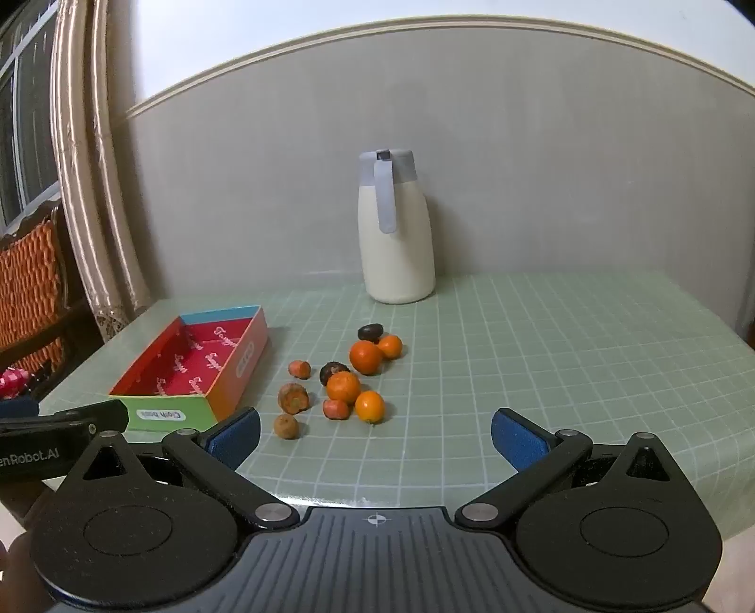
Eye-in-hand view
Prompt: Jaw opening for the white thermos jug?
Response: About 12.0cm.

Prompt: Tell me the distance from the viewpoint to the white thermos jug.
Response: About 50.4cm.

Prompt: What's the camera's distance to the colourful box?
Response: About 46.7cm.

